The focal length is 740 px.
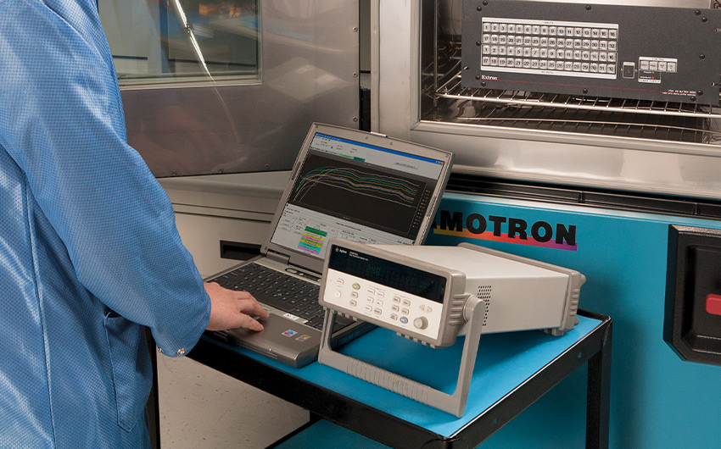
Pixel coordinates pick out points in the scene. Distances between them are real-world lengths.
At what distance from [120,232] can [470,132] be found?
82 cm

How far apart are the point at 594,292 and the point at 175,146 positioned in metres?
0.96

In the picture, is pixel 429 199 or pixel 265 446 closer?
pixel 429 199

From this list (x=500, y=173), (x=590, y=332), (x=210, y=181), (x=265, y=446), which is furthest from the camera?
(x=265, y=446)

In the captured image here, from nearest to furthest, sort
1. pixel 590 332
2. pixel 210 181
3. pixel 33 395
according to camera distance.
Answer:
pixel 33 395 → pixel 590 332 → pixel 210 181

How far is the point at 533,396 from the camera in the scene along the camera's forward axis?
119 centimetres

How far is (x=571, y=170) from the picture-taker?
1506mm

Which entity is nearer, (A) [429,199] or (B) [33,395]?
(B) [33,395]

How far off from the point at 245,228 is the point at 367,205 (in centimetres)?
56

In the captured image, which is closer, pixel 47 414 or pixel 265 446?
pixel 47 414

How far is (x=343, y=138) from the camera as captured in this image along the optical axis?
5.24 ft

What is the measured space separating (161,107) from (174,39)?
0.17 m

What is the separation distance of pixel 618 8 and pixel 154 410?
50.9 inches

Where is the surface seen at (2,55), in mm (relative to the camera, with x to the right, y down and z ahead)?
(-450, -213, 932)

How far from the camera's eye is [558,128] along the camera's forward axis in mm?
1600

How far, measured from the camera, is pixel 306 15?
5.52ft

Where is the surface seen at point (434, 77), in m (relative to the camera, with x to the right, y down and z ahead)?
(0.17, -0.34, 1.70)

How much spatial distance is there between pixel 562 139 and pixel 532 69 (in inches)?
6.1

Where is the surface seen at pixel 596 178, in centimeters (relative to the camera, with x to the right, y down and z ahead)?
(47, -9, 149)

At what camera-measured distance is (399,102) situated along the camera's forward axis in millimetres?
1622

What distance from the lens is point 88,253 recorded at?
1.01 meters

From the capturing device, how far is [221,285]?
146cm

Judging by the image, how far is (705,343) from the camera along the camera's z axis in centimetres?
138
